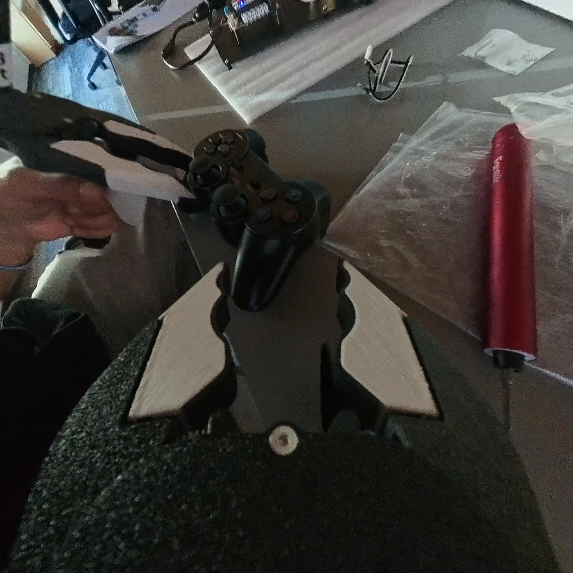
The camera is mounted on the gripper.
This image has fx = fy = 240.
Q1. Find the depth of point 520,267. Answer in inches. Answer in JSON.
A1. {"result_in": 5.0}

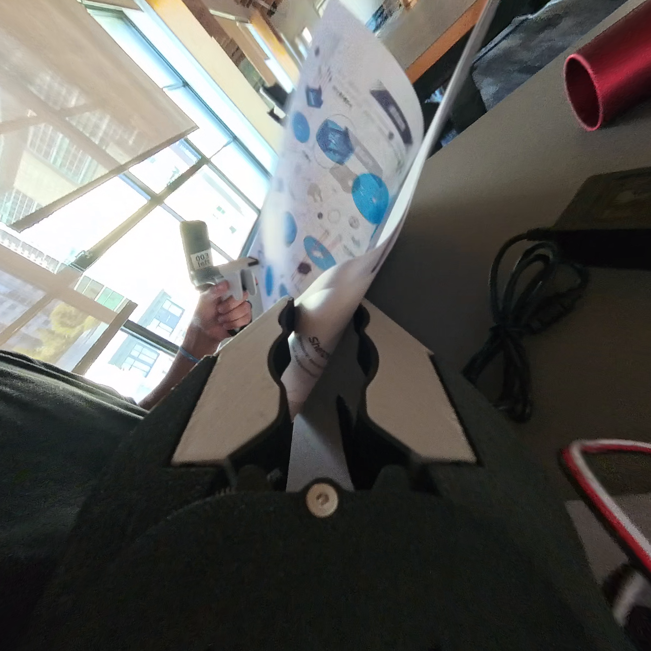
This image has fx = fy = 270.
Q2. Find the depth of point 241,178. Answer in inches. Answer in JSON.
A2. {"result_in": 148.4}

